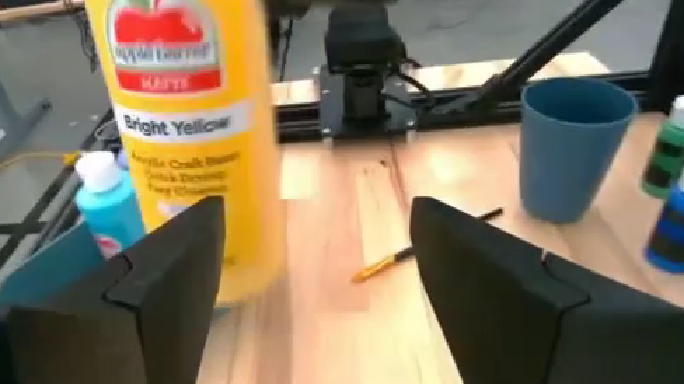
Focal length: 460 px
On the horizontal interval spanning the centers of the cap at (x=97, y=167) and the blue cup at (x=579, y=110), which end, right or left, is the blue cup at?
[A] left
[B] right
B
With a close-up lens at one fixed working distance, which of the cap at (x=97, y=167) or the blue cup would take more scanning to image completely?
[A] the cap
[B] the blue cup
B
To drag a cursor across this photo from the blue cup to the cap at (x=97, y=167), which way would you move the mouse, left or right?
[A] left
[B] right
A
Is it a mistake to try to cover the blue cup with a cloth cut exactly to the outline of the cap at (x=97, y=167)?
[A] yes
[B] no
A
